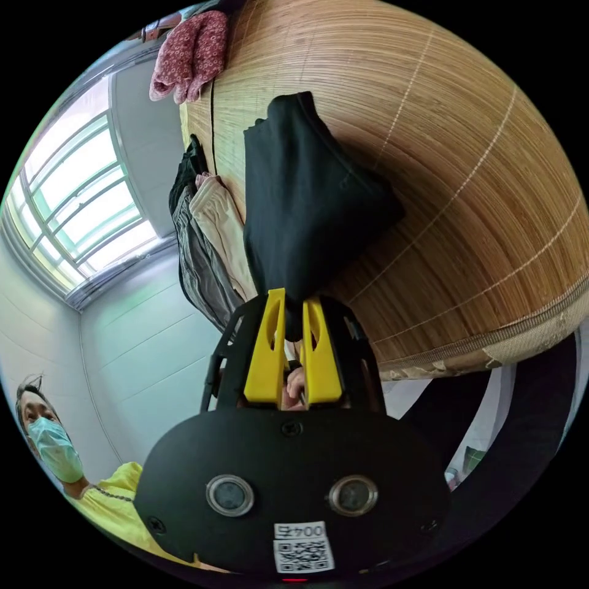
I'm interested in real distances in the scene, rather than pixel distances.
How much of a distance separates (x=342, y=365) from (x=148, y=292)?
2439 mm

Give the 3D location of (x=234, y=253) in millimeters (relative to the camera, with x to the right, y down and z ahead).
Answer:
(-178, -133, 481)

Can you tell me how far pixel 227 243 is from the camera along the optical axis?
48.0cm

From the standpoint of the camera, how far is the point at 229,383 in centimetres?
6.2

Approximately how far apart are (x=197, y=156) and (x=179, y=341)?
1.69m

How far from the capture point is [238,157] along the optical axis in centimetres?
27.1

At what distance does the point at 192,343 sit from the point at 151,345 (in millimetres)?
511

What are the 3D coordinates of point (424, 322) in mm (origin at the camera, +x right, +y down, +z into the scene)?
(115, 22, 123)

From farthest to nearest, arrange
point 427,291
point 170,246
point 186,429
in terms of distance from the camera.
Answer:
point 170,246 → point 427,291 → point 186,429

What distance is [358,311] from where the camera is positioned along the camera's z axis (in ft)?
0.65

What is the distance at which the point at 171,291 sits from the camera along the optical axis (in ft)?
5.77

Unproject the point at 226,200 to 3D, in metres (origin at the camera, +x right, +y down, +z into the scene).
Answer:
(-0.188, -0.269, 0.408)

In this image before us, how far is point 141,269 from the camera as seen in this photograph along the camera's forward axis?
5.833 feet

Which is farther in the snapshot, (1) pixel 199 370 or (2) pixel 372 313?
(1) pixel 199 370

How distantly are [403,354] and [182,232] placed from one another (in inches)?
28.74

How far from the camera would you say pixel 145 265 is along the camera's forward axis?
5.971 feet

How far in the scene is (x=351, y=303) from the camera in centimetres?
20.1

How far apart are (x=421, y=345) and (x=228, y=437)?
0.554 feet

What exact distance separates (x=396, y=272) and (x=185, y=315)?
201.6cm

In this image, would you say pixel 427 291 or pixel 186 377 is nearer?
pixel 427 291

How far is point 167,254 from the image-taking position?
198.4 cm

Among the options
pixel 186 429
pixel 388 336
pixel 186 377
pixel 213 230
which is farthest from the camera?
pixel 186 377
